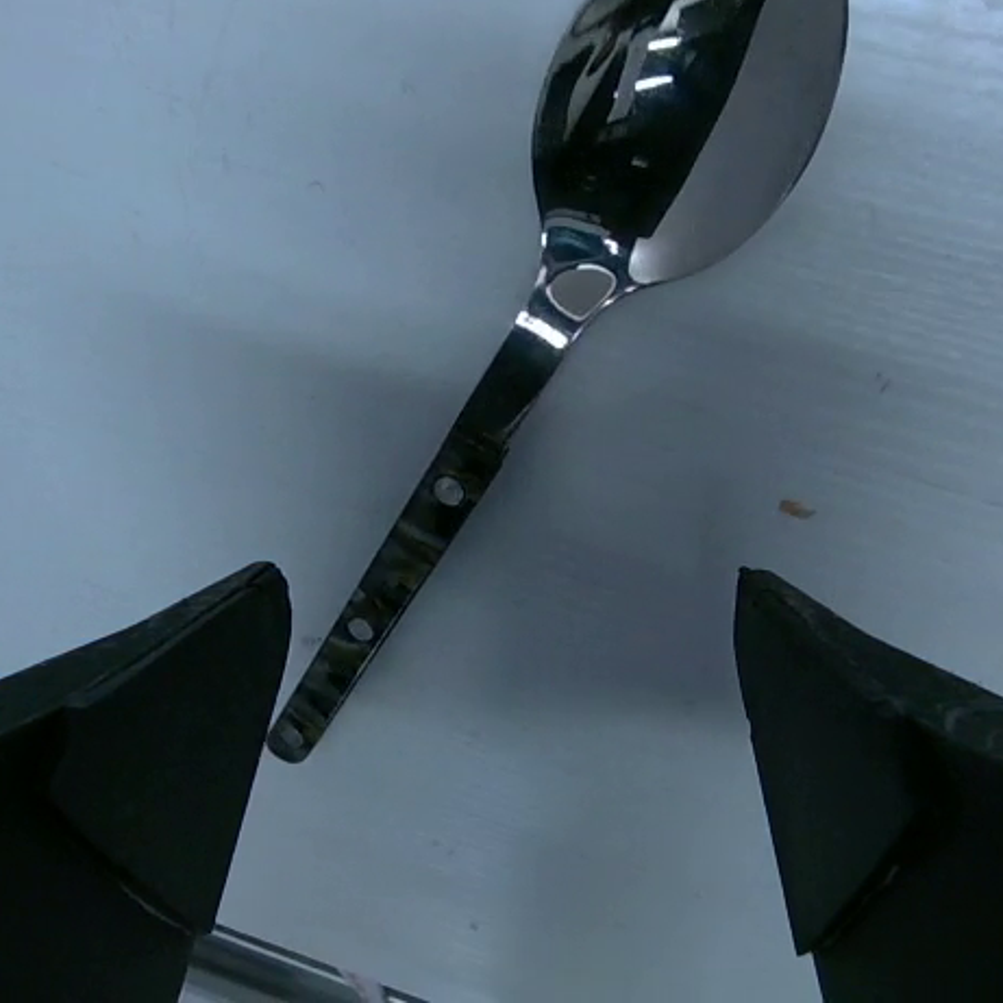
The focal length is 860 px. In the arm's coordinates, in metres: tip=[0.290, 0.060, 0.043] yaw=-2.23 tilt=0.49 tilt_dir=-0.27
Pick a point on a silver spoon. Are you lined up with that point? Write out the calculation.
Silver spoon: pixel (692, 79)
Where the gripper would land: (548, 497)
Offset right in the image ≈ 0.026 m
Offset up in the image ≈ 0.079 m
Image right, in the arm's axes = (cos(yaw), sin(yaw)) = (cos(-2.23), sin(-2.23)) = (-0.612, -0.790)
Image up, in the arm's axes = (-sin(yaw), cos(yaw)) = (0.790, -0.612)
Move = offset right · image right + offset up · image up = 0.026 · (-0.612, -0.790) + 0.079 · (0.790, -0.612) = (0.046, -0.069) m
New position = tip + move = (0.290, 0.060) + (0.046, -0.069) = (0.336, -0.009) m
Distance to move = √(0.046² + (-0.069)²) = 0.083 m
Lined up (within 0.02 m)? 0.083 ≥ 0.02, so no
